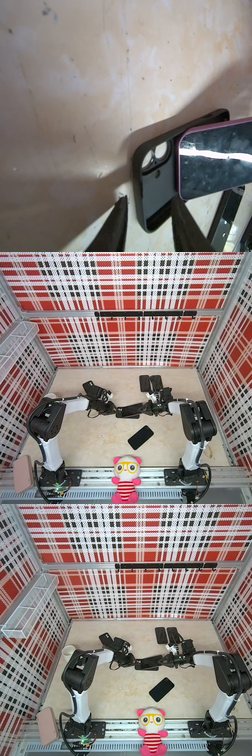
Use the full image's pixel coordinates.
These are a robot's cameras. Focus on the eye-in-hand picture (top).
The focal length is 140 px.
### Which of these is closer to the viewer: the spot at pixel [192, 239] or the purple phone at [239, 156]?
spot at pixel [192, 239]

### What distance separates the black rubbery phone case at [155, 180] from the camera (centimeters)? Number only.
11.8

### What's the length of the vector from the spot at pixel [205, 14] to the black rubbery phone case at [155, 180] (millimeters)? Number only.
152

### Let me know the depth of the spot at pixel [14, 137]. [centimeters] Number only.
7.1

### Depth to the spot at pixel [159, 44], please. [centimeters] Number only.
10.1

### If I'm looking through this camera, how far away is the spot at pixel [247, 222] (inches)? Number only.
13.3

